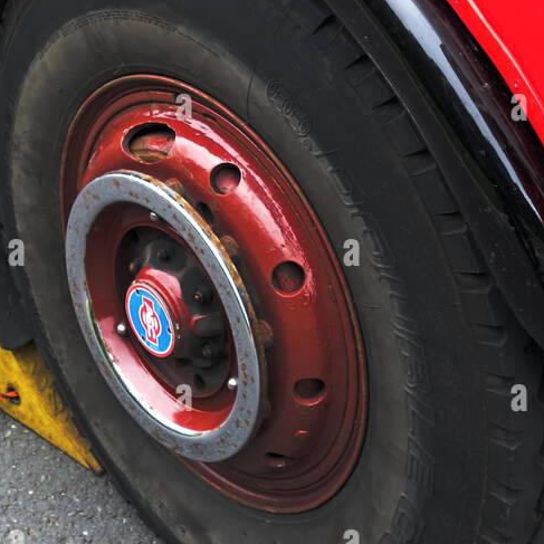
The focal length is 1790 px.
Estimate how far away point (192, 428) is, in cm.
220.7
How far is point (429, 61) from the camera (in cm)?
181.5
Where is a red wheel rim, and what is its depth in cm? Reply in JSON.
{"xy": [183, 290], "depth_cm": 216.2}
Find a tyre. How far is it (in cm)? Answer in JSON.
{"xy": [273, 297], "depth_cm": 205.7}
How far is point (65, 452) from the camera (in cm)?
267.0
